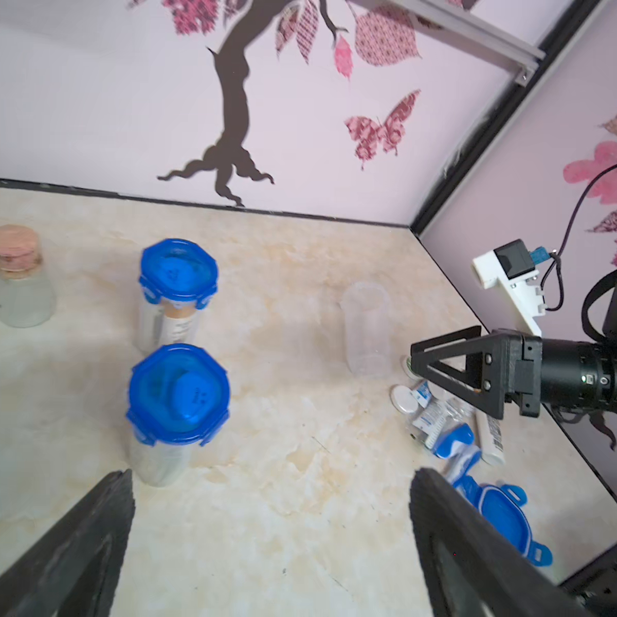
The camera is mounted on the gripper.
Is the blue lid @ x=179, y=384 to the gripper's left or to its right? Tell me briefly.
Should be left.

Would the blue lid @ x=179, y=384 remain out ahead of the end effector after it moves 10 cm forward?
yep

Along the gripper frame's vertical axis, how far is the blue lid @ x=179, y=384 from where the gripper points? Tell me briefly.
You'd move 10.9 cm down.

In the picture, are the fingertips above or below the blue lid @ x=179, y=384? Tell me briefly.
The fingertips appear below the blue lid @ x=179, y=384 in the picture.

